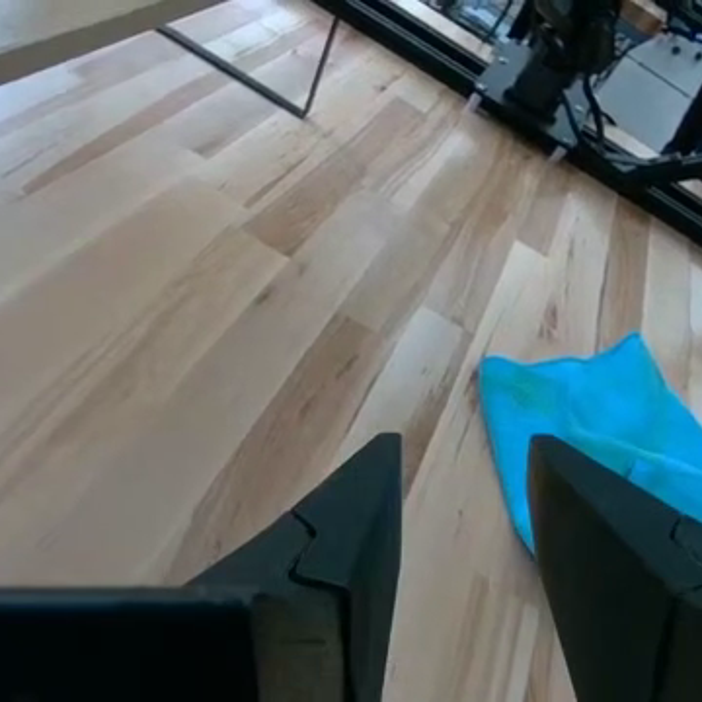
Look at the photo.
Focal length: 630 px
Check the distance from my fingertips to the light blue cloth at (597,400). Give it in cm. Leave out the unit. 34.9
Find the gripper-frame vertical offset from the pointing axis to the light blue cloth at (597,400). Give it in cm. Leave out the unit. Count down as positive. 12.3
